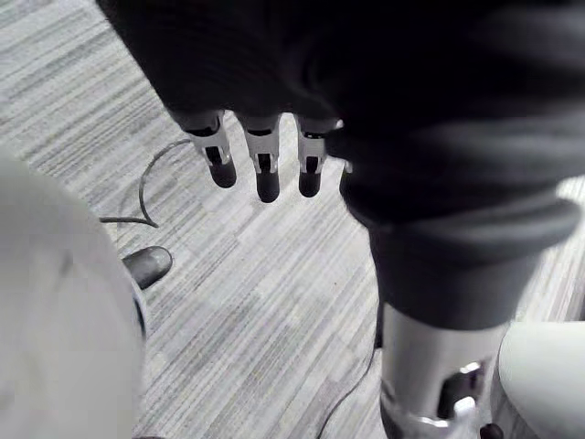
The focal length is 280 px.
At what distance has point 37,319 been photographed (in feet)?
0.508

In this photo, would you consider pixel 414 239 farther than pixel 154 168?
No

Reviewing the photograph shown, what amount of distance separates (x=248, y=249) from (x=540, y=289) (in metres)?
1.116

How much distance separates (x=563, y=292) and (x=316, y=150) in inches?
56.37

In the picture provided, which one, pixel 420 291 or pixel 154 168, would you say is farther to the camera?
pixel 154 168

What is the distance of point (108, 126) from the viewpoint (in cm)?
55.6

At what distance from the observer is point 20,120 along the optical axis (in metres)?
0.502

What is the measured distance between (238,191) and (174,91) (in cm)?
57.3

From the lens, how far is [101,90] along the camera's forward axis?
555 mm

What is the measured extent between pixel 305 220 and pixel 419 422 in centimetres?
61.4

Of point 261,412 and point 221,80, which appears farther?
point 261,412

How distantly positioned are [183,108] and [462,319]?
11.7cm

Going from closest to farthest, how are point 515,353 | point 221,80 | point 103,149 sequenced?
point 221,80 → point 103,149 → point 515,353

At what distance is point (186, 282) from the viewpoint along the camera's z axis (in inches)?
23.50

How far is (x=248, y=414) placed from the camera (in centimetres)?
62.6

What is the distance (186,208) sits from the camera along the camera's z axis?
0.609 metres

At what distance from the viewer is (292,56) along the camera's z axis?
6.9 cm

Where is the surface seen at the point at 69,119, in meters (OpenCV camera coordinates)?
(-0.446, -0.212, 0.532)

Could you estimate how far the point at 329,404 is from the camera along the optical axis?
2.322 feet

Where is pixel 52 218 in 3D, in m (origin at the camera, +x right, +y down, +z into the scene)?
(-0.169, -0.008, 0.188)

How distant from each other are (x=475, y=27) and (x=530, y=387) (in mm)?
1200

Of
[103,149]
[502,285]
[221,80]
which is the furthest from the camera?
[103,149]

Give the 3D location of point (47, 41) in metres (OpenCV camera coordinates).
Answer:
(-0.491, -0.364, 0.525)
